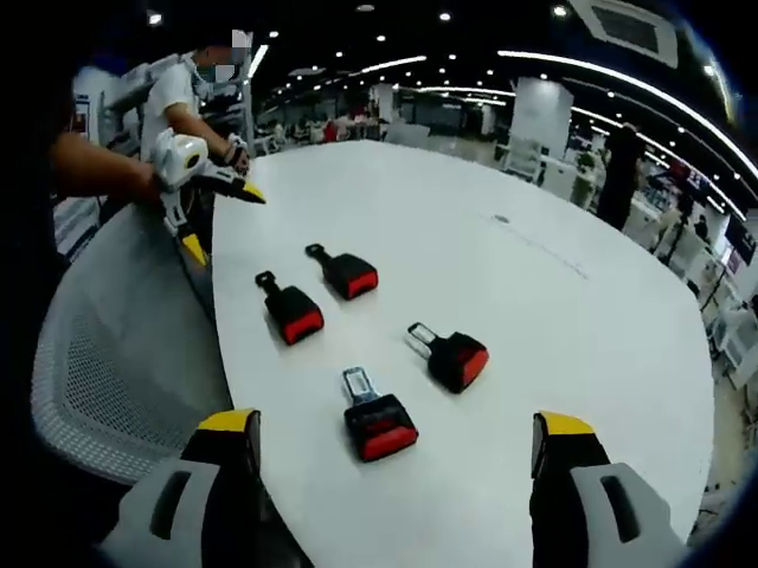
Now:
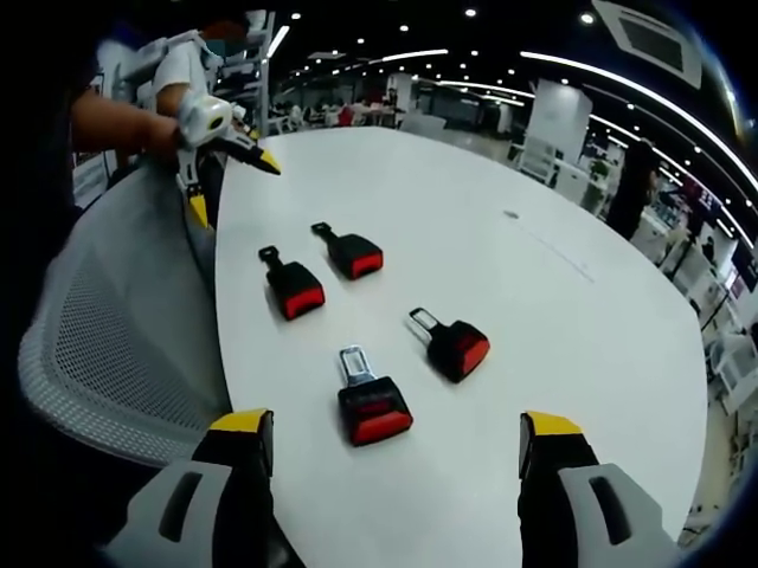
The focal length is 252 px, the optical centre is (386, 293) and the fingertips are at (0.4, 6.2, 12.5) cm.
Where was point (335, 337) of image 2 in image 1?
[337, 359]
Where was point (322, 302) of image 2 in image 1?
[321, 325]
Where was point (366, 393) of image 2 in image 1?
[371, 411]
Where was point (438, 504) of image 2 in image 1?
[446, 511]
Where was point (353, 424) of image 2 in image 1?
[361, 441]
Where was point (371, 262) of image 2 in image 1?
[366, 281]
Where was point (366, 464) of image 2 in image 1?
[376, 478]
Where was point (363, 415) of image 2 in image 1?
[370, 433]
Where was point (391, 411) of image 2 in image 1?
[397, 426]
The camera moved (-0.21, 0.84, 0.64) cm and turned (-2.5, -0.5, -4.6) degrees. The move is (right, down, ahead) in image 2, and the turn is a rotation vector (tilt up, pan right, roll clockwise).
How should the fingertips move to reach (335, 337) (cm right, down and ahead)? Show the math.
Same point in image 1: (337, 359)
Lens distortion: small
Corrected for the turn = (337, 359) rotated by (2.5, 0.5, 4.6) degrees = (335, 343)
Shift in y = 343 - 337 = 6 px, too small to triangulate
Depth ~ 25.2 cm
Right of the camera = (x - centre x) * depth / focal length = (335 - 386) * 25.2 / 252 = -5.1 cm
Down from the camera = (y - centre y) * depth / focal length = (337 - 293) * 25.2 / 252 = 4.4 cm
Offset = (right, down, depth) - fingertips = (-5.1, 4.4, 25.2) - (0.4, 6.2, 12.5) = (-5.5, -1.8, 12.7) cm
Would the fingertips close on that exact spot? no
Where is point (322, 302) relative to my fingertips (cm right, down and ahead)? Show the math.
Same point in image 1: (321, 325)
Lens distortion: small
Corrected for the turn = (321, 325) rotated by (2.5, 0.5, 4.6) degrees = (322, 309)
Shift in y = 309 - 302 = 7 px, too small to triangulate
Depth ~ 27.4 cm
Right of the camera ~ -7.1 cm
Down from the camera ~ 0.9 cm
Offset = (right, down, depth) - fingertips = (-7.1, 0.9, 27.4) - (0.4, 6.2, 12.5) = (-7.5, -5.3, 14.9) cm
Would the fingertips close on that exact spot? no
